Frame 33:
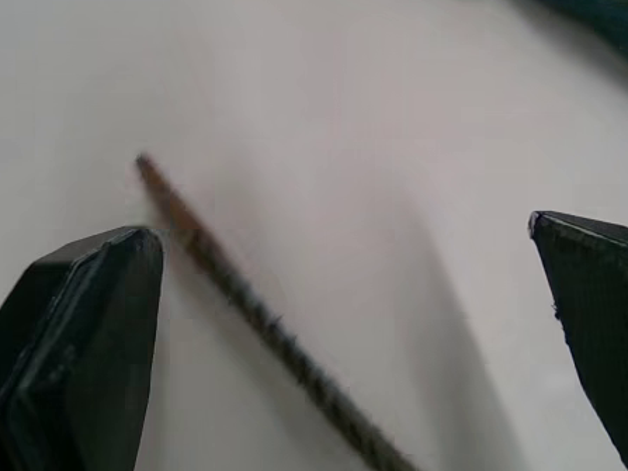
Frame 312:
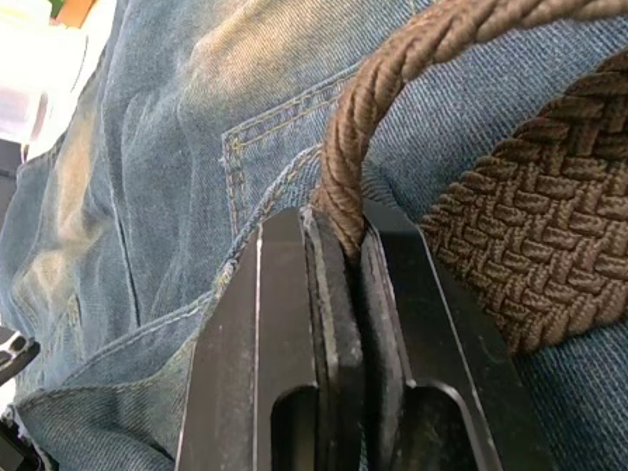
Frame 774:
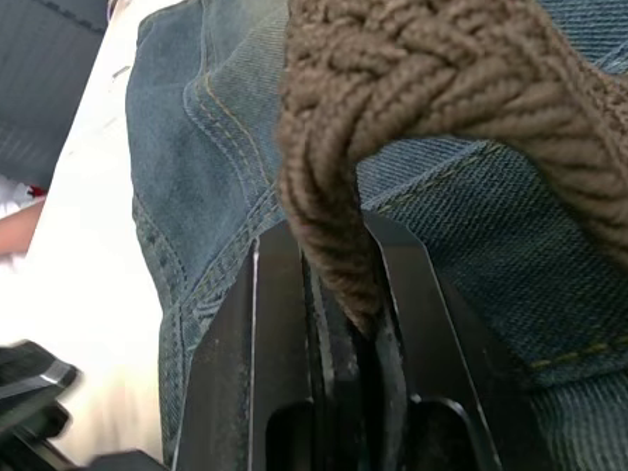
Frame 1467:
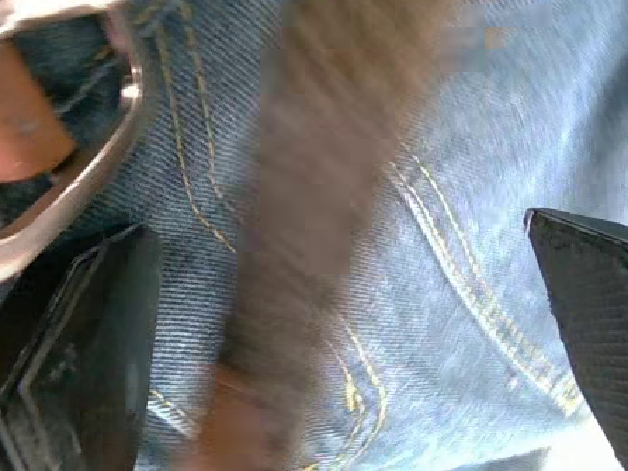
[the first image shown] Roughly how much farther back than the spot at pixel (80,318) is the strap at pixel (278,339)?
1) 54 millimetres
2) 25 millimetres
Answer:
1
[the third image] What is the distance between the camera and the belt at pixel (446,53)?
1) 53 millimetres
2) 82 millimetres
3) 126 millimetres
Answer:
1
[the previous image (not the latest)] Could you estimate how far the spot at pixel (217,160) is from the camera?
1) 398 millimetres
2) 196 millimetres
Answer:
2
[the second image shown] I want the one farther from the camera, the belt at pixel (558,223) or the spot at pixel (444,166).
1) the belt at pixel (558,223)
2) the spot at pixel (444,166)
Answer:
2
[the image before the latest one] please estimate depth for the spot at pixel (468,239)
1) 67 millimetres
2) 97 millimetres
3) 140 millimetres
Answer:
2
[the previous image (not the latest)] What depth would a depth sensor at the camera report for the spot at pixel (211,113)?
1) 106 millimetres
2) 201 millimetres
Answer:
2
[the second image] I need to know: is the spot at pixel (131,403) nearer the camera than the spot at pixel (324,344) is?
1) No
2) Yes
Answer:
1
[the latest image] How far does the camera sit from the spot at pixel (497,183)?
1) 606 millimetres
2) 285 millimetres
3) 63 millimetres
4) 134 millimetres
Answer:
4
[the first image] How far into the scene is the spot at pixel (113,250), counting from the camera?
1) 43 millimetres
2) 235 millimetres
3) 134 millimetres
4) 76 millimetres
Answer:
4
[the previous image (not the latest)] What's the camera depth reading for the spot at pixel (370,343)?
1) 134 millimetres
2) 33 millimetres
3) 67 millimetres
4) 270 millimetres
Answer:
3
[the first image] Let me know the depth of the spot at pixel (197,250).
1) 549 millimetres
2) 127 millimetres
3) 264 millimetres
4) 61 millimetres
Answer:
2
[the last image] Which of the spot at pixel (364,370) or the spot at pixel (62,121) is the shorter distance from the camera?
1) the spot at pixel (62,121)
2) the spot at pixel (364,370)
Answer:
1
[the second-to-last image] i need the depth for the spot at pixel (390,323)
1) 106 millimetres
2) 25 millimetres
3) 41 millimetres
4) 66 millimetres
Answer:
4
